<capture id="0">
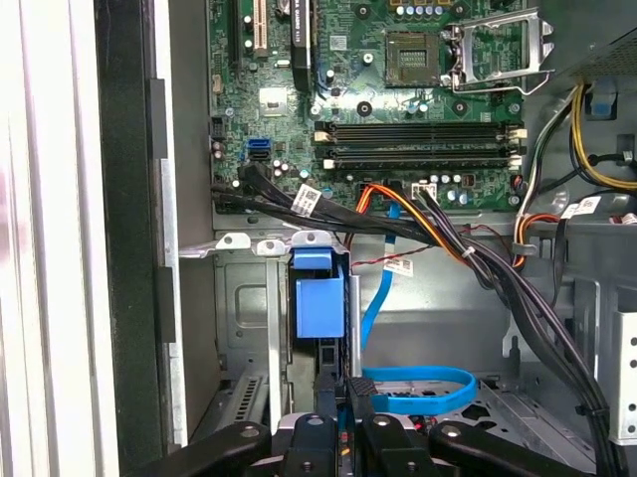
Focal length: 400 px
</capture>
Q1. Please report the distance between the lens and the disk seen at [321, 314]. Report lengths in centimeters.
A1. 18 cm or so.

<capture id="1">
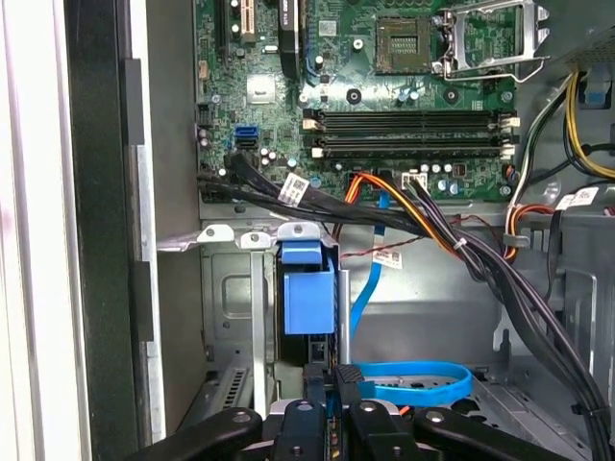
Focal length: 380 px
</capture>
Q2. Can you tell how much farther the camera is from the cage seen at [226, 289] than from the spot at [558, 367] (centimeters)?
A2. 12 cm, approximately.

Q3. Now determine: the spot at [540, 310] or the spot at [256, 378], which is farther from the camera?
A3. Probably the spot at [540, 310].

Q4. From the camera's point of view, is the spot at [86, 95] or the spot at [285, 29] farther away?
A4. The spot at [285, 29] sits farther back.

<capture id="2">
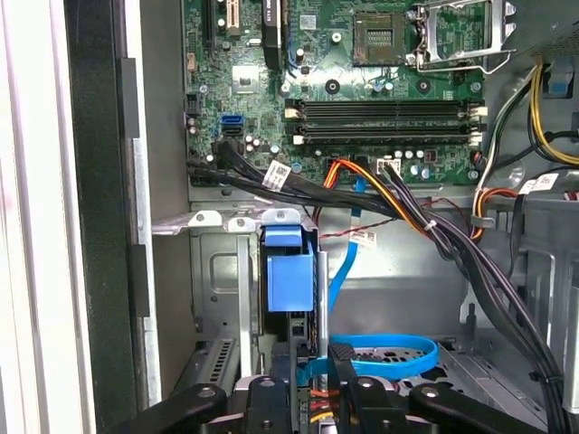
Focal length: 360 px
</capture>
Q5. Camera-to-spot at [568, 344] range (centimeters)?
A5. Around 17 cm.

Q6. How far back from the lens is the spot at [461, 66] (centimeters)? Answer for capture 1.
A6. Depth: 29 cm.

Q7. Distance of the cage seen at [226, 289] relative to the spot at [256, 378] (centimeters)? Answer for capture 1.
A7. Straight line: 16 cm.

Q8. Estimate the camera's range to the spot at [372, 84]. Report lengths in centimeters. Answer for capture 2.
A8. 29 cm.

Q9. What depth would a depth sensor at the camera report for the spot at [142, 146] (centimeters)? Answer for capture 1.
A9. 14 cm from the camera.

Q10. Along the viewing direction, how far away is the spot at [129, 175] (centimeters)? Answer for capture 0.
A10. I'd say 16 cm.

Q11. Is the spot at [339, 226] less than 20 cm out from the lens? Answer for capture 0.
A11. no

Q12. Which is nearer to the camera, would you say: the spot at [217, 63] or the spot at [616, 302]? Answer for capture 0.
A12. That's the spot at [616, 302].

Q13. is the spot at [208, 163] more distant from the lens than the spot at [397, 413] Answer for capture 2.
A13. yes

